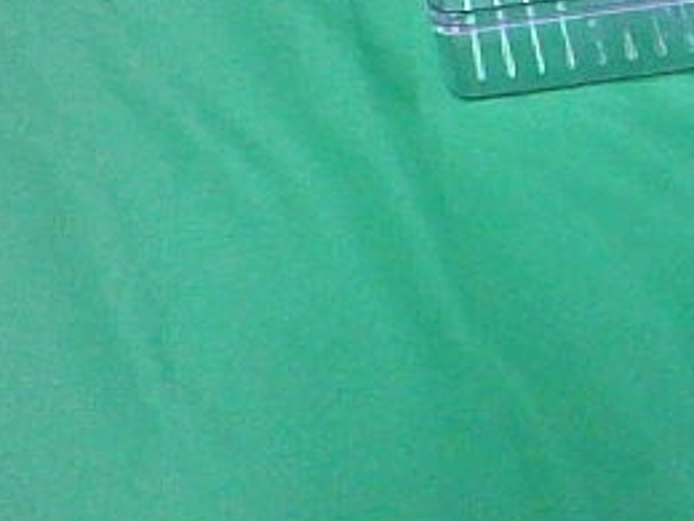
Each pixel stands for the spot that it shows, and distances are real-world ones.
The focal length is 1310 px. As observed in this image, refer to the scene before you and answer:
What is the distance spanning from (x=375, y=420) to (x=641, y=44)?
0.16 metres

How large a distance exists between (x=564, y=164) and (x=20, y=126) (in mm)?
191

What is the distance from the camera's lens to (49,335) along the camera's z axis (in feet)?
1.40

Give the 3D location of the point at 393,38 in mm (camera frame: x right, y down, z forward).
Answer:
(17, -80, 475)

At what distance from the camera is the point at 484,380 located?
0.40m

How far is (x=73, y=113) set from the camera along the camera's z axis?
18.64 inches

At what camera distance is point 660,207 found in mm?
423

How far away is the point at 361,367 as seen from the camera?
1.332 feet

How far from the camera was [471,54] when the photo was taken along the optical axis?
0.44m

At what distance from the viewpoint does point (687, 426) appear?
0.38 metres

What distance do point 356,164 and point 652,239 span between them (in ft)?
0.34

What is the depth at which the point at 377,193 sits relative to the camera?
43.9cm

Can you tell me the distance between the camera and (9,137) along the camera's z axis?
0.47 meters

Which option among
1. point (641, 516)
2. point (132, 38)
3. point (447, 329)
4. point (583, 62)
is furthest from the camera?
point (132, 38)

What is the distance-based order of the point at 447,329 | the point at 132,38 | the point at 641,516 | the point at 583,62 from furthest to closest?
the point at 132,38, the point at 583,62, the point at 447,329, the point at 641,516

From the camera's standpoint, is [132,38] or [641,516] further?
[132,38]

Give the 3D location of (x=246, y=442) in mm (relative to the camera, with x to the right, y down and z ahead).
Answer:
(-28, 52, 398)

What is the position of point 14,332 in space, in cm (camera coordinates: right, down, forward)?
(-10.2, 2.1, 42.8)

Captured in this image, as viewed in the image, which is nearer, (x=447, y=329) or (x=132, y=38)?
(x=447, y=329)

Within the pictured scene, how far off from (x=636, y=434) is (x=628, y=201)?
3.16 inches

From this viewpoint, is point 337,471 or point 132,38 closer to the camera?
point 337,471

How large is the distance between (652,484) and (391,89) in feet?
0.54

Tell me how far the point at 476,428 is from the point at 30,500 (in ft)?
0.42
